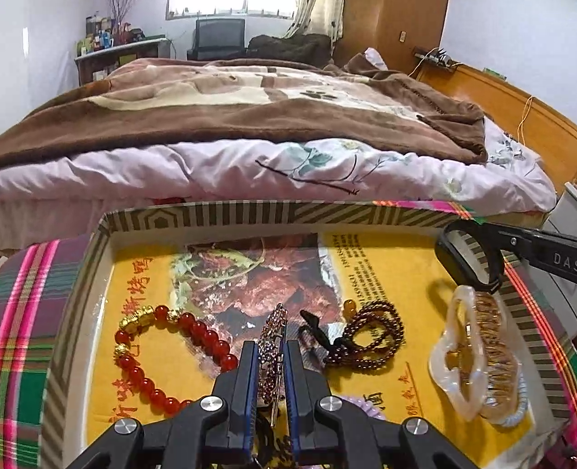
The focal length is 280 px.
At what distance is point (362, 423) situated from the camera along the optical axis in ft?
0.199

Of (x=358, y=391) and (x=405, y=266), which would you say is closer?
(x=358, y=391)

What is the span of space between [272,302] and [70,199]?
0.457 meters

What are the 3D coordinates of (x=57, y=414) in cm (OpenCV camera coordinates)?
(-11.4, 8.4, 8.1)

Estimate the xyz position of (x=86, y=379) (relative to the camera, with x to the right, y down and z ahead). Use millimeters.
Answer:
(-119, 81, 117)

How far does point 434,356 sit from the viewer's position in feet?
0.507

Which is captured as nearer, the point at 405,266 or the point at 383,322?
the point at 383,322

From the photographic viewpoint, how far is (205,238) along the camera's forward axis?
0.704 feet

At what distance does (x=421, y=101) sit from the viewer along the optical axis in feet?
3.962

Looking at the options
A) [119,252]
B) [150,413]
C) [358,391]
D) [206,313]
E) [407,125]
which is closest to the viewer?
[150,413]

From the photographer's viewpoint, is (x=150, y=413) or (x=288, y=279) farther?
(x=288, y=279)

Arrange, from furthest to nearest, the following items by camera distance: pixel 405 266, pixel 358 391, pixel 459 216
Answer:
pixel 459 216
pixel 405 266
pixel 358 391

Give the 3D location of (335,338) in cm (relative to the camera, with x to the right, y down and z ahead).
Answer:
(3.0, 6.3, 16.4)

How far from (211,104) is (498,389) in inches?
30.74

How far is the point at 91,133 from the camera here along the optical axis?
452mm

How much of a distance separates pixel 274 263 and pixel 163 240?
89 millimetres

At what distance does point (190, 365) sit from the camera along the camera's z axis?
13.8 centimetres

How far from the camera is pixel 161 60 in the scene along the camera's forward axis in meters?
1.305

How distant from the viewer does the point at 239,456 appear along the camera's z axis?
0.055 m

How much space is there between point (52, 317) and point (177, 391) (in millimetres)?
117

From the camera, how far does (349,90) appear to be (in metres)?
1.169

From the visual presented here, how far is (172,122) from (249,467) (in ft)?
1.995

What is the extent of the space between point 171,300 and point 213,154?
344 millimetres
